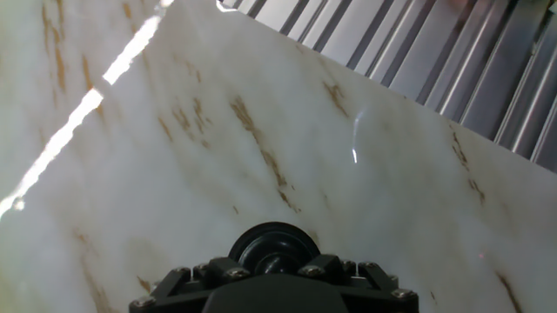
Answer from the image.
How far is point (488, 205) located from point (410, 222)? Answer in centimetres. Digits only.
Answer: 7.8
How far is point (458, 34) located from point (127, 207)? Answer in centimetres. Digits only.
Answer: 38.2
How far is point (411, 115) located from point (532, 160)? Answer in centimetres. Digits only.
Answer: 12.7
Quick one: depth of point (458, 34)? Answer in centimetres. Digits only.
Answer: 42.6
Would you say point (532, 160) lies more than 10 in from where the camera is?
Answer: yes
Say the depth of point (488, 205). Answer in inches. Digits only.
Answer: 14.8
